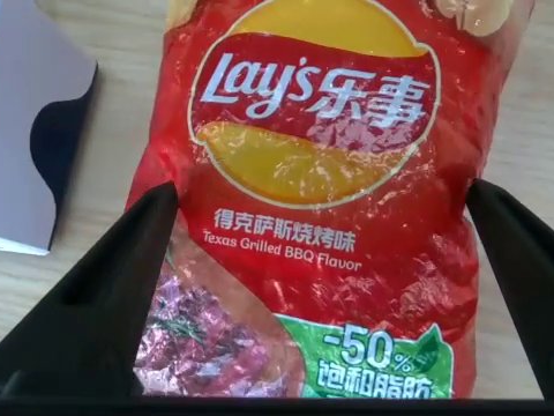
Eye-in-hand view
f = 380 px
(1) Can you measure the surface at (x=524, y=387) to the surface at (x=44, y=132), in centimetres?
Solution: approx. 23.7 centimetres
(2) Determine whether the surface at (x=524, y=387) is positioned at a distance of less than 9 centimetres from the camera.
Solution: no
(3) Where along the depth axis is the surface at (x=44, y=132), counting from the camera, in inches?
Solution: approx. 6.8 inches
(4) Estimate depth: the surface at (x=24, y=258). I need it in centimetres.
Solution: approx. 20.4 centimetres
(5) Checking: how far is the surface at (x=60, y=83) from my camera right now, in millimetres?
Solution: approx. 177 millimetres
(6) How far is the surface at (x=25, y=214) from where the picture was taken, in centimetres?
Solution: approx. 17.1 centimetres
